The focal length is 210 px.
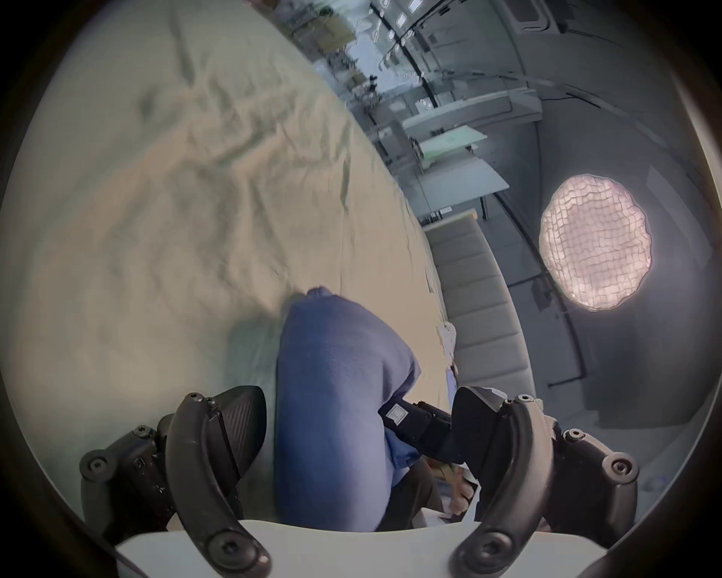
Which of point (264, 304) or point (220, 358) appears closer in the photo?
point (220, 358)

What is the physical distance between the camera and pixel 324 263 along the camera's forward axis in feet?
0.702

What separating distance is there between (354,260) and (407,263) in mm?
326

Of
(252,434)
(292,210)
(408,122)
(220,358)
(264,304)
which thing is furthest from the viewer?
(408,122)

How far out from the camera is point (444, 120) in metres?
4.306

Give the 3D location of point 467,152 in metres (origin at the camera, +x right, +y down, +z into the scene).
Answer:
(2.046, -2.641, 3.241)

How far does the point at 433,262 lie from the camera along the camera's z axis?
114.2 centimetres

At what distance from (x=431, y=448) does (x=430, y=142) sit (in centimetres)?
487.0

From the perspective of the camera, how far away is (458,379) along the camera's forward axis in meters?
0.848

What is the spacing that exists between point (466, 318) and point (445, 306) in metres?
0.130

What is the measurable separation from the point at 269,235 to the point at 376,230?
292 millimetres

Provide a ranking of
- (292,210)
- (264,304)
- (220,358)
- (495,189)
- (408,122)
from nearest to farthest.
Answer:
(220,358), (264,304), (292,210), (495,189), (408,122)

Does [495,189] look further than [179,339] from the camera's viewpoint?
Yes

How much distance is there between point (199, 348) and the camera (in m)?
0.084

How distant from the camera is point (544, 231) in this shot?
3.578ft

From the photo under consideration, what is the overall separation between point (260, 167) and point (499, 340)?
1038 millimetres

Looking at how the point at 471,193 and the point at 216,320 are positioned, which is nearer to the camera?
the point at 216,320

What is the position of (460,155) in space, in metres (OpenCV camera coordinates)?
(1.898, -2.569, 3.294)

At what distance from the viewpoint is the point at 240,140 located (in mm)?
142

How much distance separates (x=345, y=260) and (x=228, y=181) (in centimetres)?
15.7

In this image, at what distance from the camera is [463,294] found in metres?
1.016

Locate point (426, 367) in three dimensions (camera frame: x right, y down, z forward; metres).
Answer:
(0.147, 0.175, 0.453)

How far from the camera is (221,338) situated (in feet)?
0.317
